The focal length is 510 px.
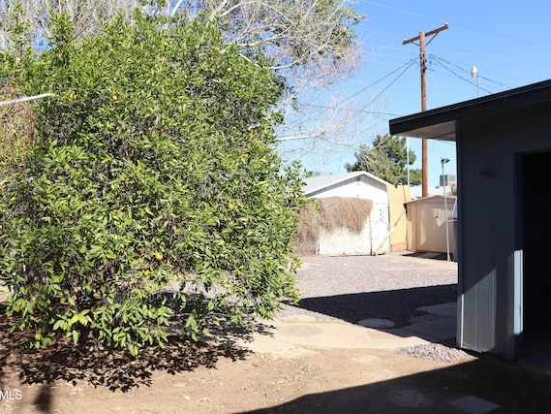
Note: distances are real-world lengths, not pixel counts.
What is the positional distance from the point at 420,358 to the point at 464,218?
5.98 ft

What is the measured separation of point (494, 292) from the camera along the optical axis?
6.06m

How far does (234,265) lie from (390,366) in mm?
2459

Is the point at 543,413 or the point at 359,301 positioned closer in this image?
the point at 543,413

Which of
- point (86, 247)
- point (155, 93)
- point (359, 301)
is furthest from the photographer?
point (359, 301)

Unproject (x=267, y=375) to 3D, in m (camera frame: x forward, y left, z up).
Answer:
(5.48, 0.09, -1.82)

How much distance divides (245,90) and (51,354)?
3.77 meters

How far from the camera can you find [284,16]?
12.8 m

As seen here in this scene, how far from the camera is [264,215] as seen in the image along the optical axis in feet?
15.5

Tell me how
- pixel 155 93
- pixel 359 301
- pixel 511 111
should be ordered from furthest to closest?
pixel 359 301
pixel 511 111
pixel 155 93

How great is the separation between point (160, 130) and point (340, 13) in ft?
34.5

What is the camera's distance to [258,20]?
13.0 metres

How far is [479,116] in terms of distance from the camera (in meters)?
5.75

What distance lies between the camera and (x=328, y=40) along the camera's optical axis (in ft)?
43.6

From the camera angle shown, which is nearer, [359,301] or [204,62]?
[204,62]

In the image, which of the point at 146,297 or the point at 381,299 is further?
the point at 381,299

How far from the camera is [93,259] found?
3.85 metres

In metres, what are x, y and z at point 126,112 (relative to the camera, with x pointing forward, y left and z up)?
(4.21, 1.25, 0.79)

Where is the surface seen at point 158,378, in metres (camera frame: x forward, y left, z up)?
(5.25, 1.22, -1.79)

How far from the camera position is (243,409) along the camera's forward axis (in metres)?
4.58

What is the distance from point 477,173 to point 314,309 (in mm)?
4278

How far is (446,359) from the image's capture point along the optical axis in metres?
6.04

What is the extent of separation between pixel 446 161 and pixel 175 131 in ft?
45.6
